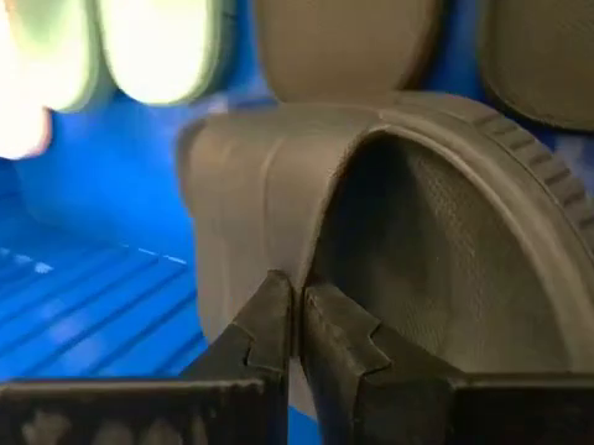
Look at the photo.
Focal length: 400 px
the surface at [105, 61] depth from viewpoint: 231mm
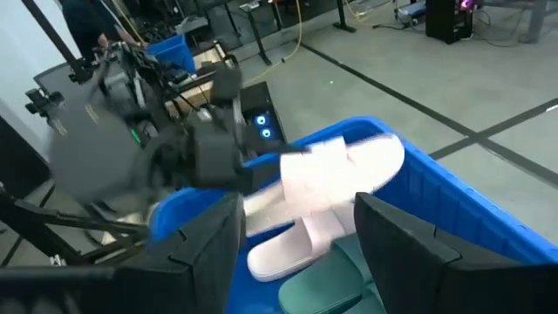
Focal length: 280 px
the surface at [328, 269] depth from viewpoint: 477mm
